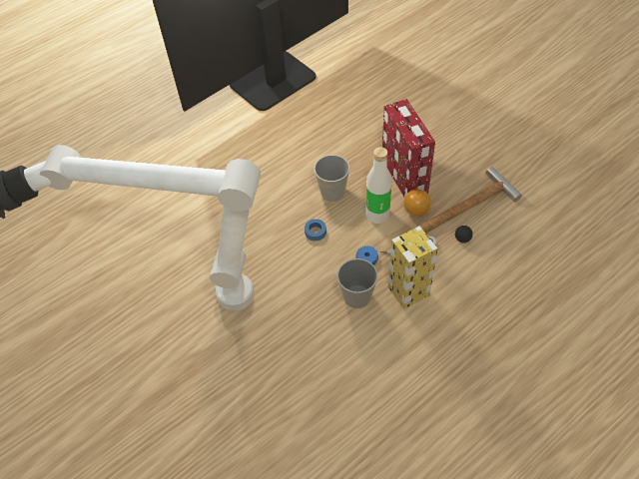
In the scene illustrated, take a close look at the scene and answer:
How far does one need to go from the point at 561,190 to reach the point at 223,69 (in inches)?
37.29

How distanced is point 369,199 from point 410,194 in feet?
0.37

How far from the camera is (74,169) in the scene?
143.5 centimetres

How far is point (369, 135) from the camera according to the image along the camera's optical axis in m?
1.91

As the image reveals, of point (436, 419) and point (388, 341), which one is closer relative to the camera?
point (436, 419)

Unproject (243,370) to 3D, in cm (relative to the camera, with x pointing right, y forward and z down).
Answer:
(-16.8, 151.9, 28.8)

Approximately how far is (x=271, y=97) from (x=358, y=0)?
52.4 centimetres

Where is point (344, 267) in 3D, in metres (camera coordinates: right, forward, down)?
(0.058, 1.568, 0.064)

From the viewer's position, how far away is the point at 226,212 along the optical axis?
1.32m

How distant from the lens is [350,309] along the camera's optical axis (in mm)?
1595

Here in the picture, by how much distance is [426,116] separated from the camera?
1.94 m

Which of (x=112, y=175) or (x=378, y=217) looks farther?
(x=378, y=217)

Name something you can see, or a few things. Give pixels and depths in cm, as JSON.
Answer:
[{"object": "hammer", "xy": [474, 200], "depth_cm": 173.3}, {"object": "monitor", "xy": [241, 45], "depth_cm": 186.6}]

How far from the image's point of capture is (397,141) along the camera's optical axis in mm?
1684

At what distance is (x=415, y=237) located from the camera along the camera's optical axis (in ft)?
4.81

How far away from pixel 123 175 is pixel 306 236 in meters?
0.51

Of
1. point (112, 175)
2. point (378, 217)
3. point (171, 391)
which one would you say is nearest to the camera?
point (112, 175)

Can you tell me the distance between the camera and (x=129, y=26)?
222.8 cm
